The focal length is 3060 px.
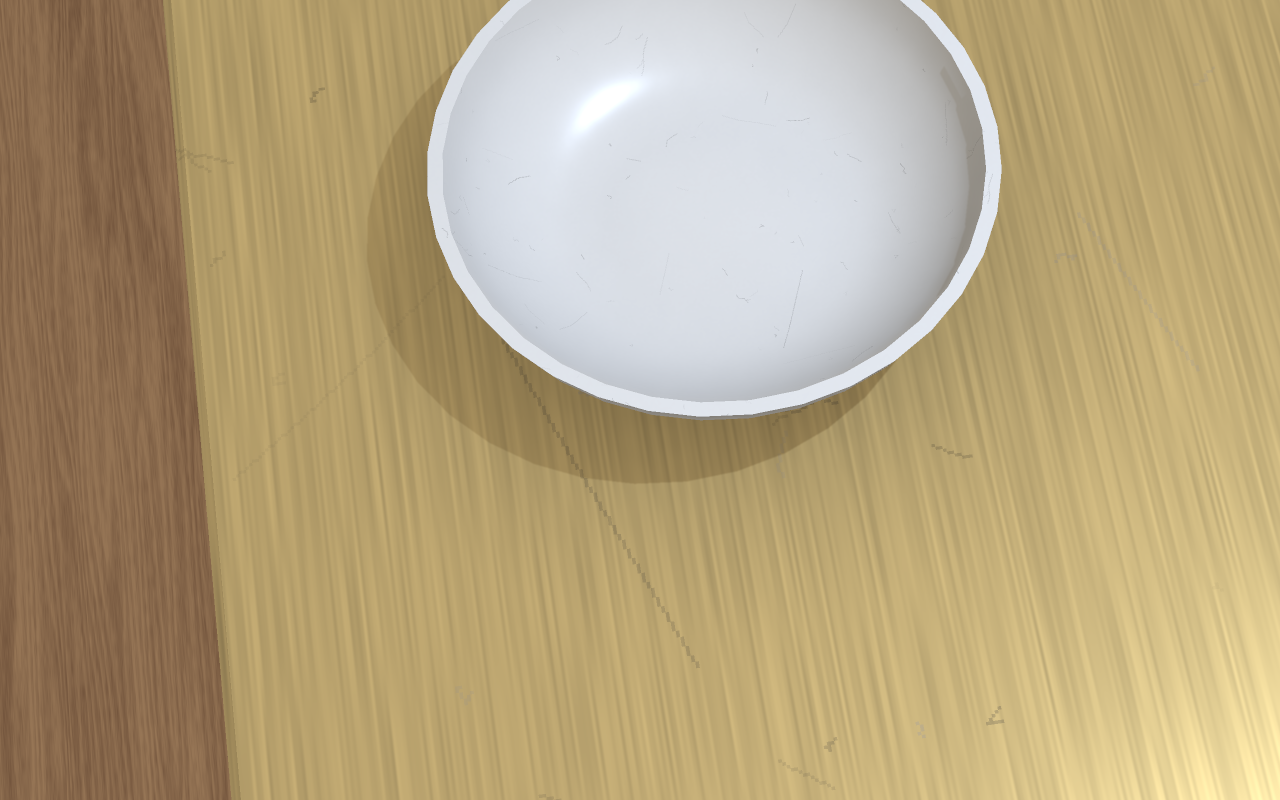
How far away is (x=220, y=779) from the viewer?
1251 millimetres

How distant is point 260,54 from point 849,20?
0.124 metres

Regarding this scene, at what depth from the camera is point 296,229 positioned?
62.2 centimetres

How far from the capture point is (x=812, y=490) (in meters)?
0.591

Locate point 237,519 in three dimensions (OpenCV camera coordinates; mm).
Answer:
(-78, 23, 592)

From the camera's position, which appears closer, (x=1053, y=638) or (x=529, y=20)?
(x=1053, y=638)

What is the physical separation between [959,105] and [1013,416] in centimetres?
6.3

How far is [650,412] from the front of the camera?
1.878 feet

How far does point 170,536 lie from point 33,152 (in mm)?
208

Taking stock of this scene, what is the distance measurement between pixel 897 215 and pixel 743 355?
43 millimetres

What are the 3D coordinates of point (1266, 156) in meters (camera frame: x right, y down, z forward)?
(0.127, -0.049, 0.622)

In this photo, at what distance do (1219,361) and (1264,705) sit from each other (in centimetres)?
7.2

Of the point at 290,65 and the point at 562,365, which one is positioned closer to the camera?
the point at 562,365

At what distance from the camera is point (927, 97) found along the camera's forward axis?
0.612m

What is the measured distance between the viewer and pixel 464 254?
59.0cm

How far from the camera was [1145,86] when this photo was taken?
2.069ft

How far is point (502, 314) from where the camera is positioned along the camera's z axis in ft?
1.925

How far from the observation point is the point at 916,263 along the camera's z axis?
0.601m

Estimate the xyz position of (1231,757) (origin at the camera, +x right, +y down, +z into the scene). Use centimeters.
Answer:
(10.9, 6.6, 56.3)

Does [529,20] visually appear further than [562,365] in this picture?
Yes

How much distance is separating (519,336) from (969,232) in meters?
0.089
